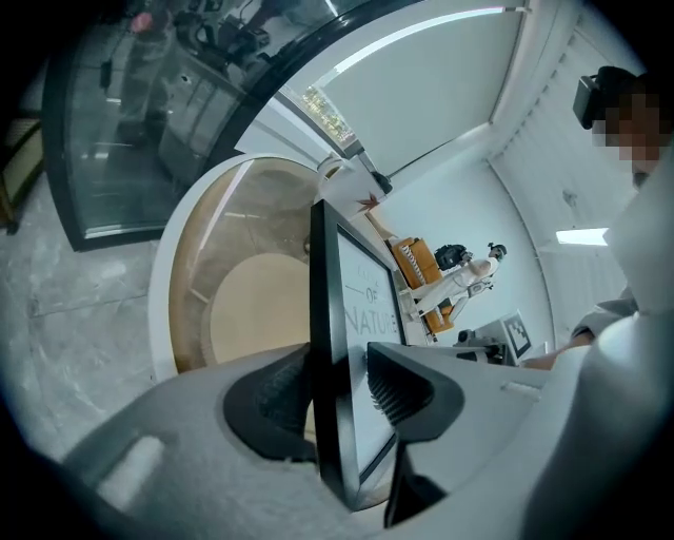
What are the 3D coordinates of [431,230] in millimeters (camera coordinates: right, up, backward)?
(1804, 678, -2800)

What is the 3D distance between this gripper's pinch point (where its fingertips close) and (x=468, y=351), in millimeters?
138

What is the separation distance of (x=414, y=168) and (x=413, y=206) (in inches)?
41.62

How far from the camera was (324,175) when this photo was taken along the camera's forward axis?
0.181 meters

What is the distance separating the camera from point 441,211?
2.641 meters

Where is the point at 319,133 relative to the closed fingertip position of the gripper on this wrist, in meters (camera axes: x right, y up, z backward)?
(-0.156, 1.091, -0.924)

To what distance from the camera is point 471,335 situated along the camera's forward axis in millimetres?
176

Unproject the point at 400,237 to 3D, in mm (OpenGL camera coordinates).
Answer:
(1270, 561, -3092)

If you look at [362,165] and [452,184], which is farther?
[452,184]

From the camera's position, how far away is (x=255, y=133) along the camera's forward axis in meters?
0.604

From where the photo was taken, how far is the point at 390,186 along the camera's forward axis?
1.797m

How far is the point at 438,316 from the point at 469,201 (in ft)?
7.212

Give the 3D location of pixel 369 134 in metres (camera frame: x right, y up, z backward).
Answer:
(0.268, 1.145, -1.146)

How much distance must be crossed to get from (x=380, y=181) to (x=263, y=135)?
4.546 feet

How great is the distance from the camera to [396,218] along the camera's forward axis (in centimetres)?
305.0

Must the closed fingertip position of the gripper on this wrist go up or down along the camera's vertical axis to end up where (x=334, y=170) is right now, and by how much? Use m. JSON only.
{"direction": "up", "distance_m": 0.173}

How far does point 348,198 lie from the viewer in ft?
0.672

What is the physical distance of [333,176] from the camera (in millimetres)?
194

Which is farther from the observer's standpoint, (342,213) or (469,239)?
(469,239)

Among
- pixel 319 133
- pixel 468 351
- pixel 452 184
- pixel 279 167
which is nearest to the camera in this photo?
pixel 468 351

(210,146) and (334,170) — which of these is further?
(210,146)

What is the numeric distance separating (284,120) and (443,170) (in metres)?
2.410

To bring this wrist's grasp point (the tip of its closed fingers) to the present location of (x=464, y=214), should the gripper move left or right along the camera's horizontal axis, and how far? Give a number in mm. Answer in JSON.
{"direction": "right", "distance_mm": 2372}

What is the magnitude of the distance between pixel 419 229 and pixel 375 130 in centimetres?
224.4

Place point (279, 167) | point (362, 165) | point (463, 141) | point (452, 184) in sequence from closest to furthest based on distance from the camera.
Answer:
1. point (362, 165)
2. point (279, 167)
3. point (463, 141)
4. point (452, 184)

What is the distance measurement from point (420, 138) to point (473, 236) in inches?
83.29

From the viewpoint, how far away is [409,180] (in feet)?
6.452
